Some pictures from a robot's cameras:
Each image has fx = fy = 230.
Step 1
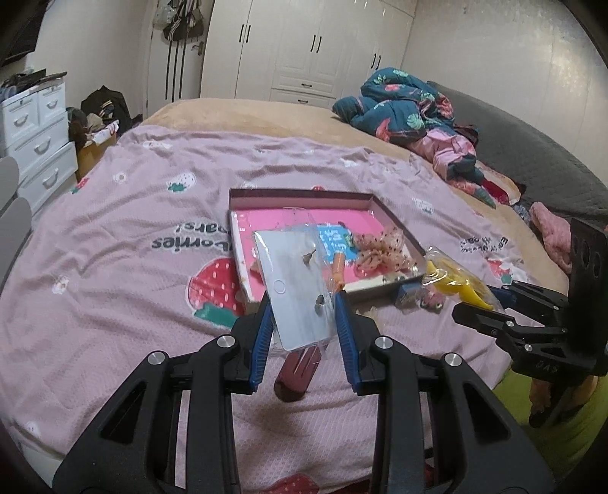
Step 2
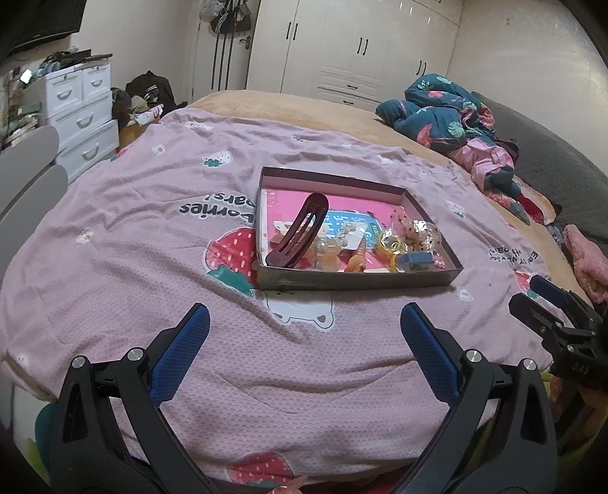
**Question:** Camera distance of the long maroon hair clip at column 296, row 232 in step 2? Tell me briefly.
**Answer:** Roughly 27.4 cm.

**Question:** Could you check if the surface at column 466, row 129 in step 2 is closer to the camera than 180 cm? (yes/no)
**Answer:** yes

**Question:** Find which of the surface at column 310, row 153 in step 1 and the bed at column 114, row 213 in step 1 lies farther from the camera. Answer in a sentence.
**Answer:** The surface at column 310, row 153 in step 1 sits farther back.

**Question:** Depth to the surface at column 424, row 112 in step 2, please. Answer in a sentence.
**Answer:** That's 107.9 cm.

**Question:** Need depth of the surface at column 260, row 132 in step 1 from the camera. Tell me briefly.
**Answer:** 79.9 cm, roughly.

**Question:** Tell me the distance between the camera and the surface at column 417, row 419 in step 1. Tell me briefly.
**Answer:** Roughly 4.3 cm.

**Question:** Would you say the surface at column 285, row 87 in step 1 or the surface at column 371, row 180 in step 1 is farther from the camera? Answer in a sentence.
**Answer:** The surface at column 285, row 87 in step 1 sits farther back.

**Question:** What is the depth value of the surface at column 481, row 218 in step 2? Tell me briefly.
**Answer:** Around 51.0 cm.

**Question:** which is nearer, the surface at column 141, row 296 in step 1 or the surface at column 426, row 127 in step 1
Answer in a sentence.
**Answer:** It's the surface at column 141, row 296 in step 1.

